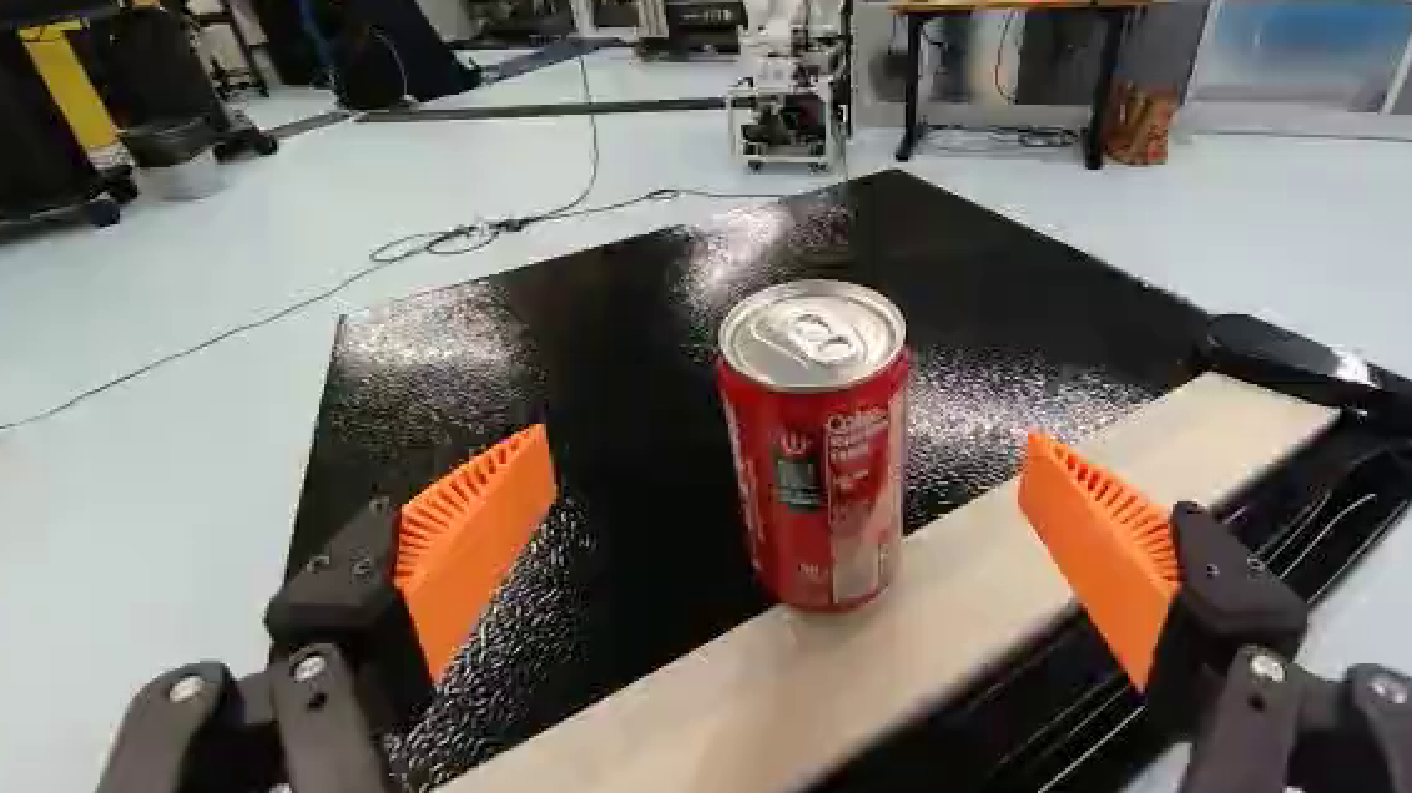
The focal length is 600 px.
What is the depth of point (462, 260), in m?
2.264
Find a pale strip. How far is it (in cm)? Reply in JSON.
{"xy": [649, 776], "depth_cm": 17.2}
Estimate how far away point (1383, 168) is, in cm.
265.1
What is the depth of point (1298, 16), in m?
2.759
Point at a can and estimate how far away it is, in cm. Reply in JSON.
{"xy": [814, 360], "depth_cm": 16.1}
